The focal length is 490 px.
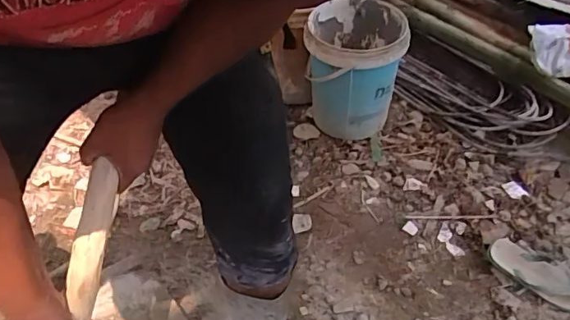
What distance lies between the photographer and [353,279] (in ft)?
4.048

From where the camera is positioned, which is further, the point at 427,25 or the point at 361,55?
the point at 427,25

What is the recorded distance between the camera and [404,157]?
1.566 meters

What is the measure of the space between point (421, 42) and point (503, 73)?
34.5 centimetres

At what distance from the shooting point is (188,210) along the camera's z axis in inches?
56.20

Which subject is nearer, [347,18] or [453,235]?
[453,235]

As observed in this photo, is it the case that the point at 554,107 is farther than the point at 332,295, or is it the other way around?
the point at 554,107

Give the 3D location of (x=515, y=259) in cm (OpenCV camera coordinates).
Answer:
(58.7, 25.5, 124.8)

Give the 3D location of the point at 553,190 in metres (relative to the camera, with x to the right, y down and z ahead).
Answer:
(0.793, 0.091, 1.447)

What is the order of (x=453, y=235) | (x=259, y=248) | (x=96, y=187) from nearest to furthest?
1. (x=96, y=187)
2. (x=259, y=248)
3. (x=453, y=235)

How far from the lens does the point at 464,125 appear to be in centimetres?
161.8

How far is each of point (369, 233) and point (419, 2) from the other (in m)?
1.214

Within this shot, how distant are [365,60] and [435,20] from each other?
0.766 metres

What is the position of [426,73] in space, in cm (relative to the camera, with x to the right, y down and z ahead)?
(52.8, -32.2, 184.3)

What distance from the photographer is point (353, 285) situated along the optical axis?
4.013ft

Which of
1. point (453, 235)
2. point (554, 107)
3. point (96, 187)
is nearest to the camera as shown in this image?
point (96, 187)

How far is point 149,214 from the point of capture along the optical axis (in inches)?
56.17

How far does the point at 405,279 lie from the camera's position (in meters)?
1.241

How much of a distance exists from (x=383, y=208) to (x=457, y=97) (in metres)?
0.584

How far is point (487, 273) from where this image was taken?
1.230 metres

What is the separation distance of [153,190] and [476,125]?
41.20 inches

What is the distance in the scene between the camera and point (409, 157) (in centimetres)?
156.8

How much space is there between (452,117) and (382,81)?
0.310 m
